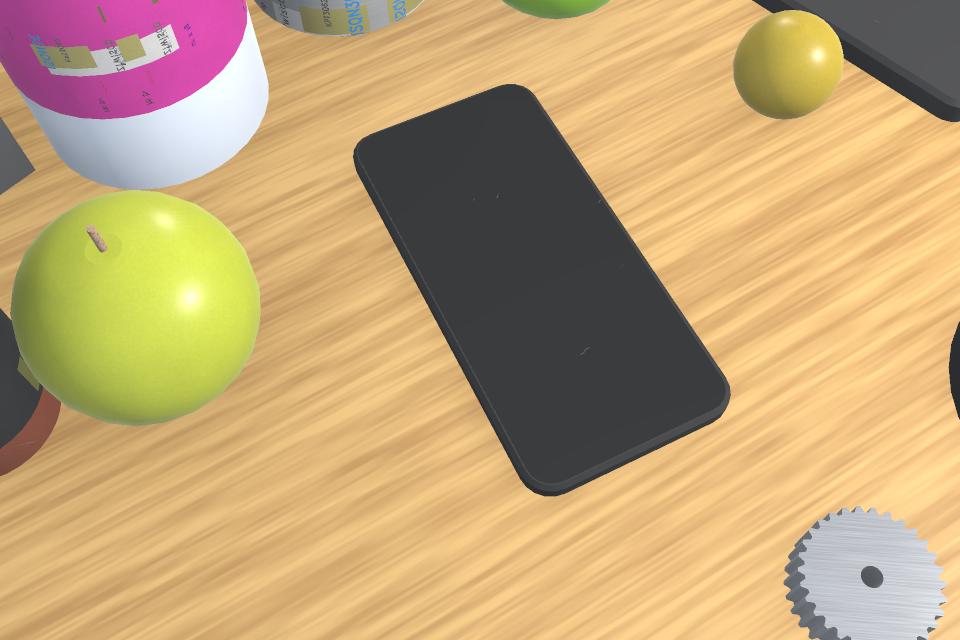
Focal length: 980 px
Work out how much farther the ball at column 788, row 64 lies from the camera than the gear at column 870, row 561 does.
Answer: approximately 0.068 meters
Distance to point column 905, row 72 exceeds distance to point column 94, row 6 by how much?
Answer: approximately 0.086 meters
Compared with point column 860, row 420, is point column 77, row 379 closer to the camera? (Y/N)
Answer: Y
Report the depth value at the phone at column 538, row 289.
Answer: approximately 0.335 meters
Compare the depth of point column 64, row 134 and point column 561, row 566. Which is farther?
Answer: point column 64, row 134
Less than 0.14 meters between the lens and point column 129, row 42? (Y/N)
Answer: N
